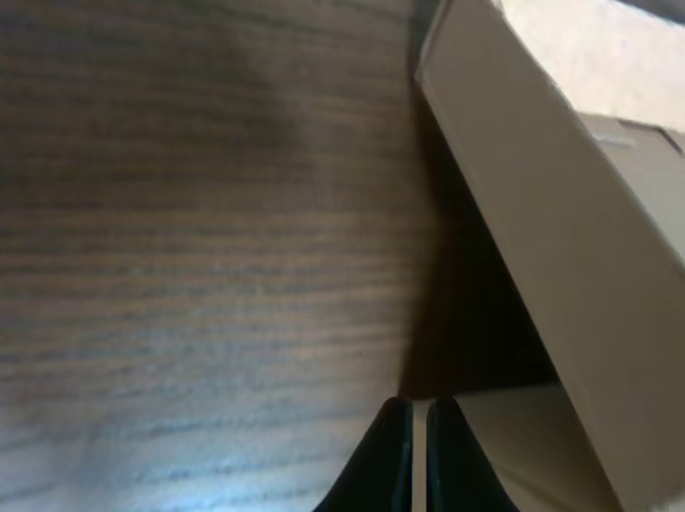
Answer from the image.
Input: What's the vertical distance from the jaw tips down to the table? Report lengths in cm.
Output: 7.1 cm
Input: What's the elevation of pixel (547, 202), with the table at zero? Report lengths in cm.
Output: 6.3 cm
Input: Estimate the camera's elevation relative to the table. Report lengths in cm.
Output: 15.4 cm
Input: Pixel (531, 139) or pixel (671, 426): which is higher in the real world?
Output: pixel (671, 426)
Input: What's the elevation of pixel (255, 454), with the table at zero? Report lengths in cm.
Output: 0.0 cm
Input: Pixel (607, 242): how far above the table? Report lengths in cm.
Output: 8.0 cm
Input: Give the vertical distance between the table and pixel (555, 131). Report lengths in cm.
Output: 6.7 cm
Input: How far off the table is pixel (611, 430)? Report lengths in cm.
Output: 8.0 cm
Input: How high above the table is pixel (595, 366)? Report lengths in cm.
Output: 7.6 cm
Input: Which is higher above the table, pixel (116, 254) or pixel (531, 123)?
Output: pixel (531, 123)
